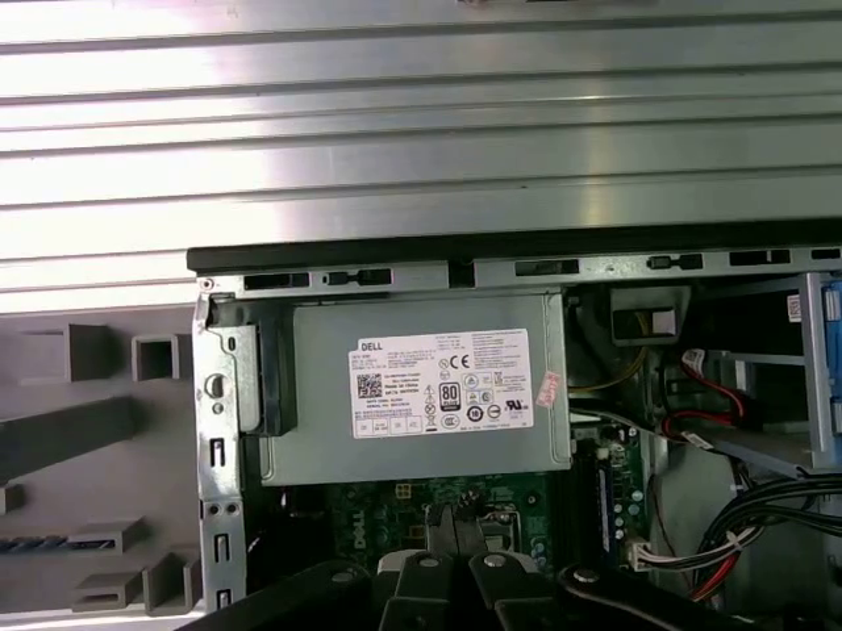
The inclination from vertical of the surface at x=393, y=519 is 87°.
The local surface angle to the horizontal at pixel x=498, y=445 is 2°.
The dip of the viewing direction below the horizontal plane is 86°.
